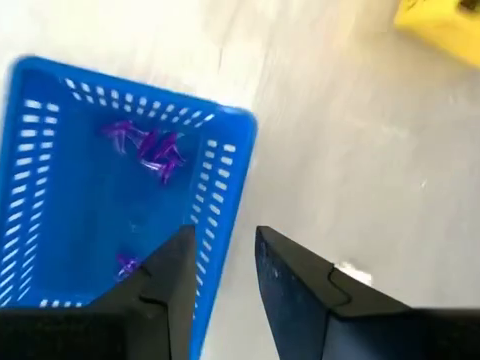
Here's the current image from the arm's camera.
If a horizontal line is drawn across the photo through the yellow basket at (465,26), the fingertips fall below it.
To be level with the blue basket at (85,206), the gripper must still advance 9.0 centimeters.
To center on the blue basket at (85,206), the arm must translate left.
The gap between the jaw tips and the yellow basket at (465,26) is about 19.2 centimeters.
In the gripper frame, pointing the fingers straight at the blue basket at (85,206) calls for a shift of 8.1 centimeters left and 2.8 centimeters down.
